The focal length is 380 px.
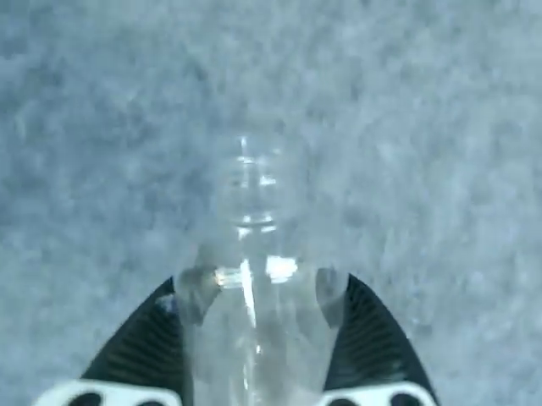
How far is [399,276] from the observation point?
0.441ft

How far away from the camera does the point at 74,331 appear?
0.143 metres

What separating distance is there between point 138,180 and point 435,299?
0.111m

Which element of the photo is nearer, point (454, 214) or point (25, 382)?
point (454, 214)

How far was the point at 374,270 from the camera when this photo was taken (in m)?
0.134

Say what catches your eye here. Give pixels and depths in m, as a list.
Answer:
- grey carpet (424, 101): 0.118 m

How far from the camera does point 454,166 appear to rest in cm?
12.3

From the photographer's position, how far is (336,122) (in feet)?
0.391

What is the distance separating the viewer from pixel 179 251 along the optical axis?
0.433 feet

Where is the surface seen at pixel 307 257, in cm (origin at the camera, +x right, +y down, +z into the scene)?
(0.9, 1.8, 12.4)

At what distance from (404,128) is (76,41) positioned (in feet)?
0.334

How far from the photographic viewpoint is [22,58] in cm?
11.3

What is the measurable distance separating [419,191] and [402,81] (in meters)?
0.035

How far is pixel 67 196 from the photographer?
12.6 cm

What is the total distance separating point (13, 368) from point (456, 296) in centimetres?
17.0

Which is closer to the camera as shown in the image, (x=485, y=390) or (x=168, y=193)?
(x=168, y=193)

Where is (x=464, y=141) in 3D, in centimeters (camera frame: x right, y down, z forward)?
(5.8, -2.0, 12.1)
